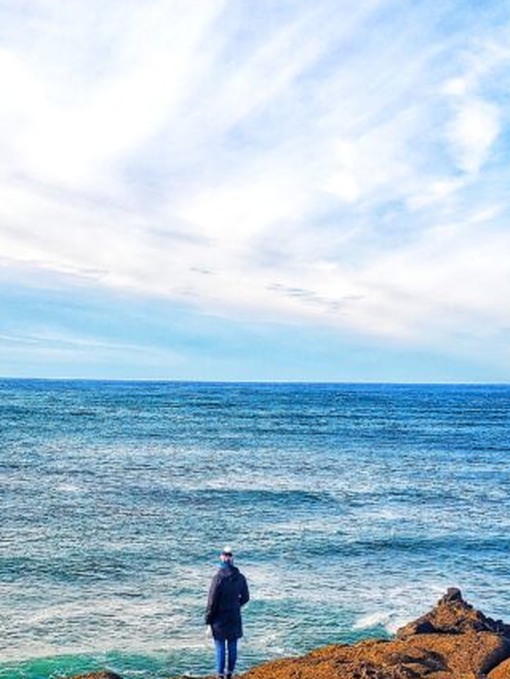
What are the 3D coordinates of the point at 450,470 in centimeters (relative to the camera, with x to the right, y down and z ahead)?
(1538, 1080, 6717)

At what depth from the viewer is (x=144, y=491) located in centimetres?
5136

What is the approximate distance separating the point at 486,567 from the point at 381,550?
465 centimetres

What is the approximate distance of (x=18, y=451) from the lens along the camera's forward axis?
71313mm

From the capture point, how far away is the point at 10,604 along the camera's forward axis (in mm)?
26972

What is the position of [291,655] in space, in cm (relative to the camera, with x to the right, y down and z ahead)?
(115, 945, 2371)

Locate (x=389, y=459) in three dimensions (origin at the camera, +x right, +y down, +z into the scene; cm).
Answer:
(1185, 1106, 7493)

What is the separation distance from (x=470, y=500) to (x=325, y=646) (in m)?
30.4

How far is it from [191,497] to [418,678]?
31286 millimetres

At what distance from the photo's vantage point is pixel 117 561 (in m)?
33.2

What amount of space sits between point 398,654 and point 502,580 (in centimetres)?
1418

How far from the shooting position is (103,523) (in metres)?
40.7

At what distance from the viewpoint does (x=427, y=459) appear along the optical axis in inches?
2950

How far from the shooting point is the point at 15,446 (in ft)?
247

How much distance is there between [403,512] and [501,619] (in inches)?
745

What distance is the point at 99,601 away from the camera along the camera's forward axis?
91.7 feet

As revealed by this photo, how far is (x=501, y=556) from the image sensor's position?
3748 centimetres

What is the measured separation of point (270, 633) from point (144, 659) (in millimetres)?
4618
